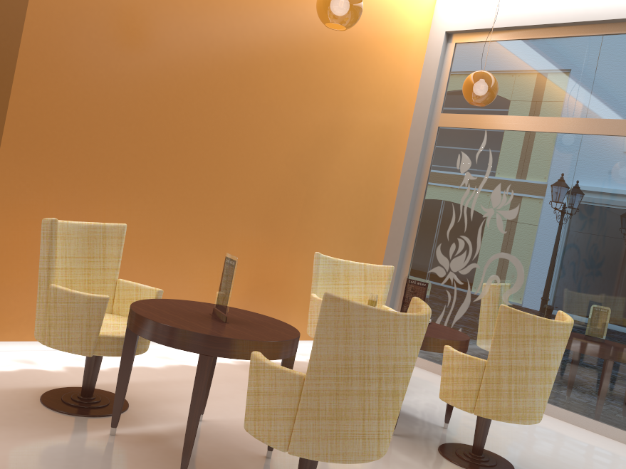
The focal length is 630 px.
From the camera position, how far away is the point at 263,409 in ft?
8.41

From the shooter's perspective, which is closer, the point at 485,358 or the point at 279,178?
the point at 279,178

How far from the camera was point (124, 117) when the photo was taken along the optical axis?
4.50 meters

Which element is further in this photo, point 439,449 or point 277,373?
point 439,449

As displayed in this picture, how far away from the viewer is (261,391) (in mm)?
2578

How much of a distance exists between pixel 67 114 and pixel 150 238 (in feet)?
3.56

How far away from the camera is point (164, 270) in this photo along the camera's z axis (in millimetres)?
4927

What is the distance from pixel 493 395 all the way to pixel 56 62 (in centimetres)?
341

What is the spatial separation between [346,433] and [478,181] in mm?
4258

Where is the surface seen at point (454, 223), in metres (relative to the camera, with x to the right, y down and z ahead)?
(1.44, -0.11, 6.37)

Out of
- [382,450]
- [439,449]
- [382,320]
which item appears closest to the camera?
[382,320]

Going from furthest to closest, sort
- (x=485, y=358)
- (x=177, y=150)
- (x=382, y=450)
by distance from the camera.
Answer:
(x=485, y=358) > (x=177, y=150) > (x=382, y=450)

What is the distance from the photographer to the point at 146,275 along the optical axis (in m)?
4.82

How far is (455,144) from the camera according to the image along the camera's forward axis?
6.48 metres

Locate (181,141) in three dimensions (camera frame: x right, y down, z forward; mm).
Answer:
(-1000, -708, 4852)

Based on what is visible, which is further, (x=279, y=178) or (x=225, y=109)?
(x=279, y=178)

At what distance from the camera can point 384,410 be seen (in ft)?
8.39

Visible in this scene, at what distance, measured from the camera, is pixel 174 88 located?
4729mm

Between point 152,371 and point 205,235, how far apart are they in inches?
46.8

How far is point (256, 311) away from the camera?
18.6 ft

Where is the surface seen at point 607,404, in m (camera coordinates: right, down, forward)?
(2.43, 1.40, 5.16)

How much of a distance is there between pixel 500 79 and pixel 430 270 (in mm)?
2035

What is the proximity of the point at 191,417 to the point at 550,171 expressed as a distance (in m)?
4.20
